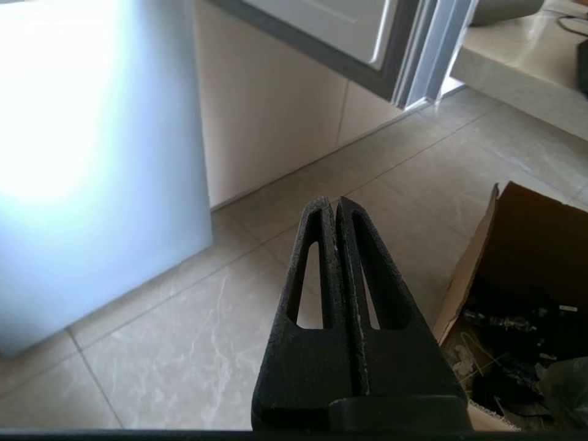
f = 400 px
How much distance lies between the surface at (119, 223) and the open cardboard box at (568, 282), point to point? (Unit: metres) 1.175
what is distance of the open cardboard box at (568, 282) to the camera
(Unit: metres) 1.032
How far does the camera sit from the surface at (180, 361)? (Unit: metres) 1.013
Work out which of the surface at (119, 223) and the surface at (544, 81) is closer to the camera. surface at (544, 81)
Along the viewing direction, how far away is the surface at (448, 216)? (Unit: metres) 1.454
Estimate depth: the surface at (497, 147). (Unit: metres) 1.780
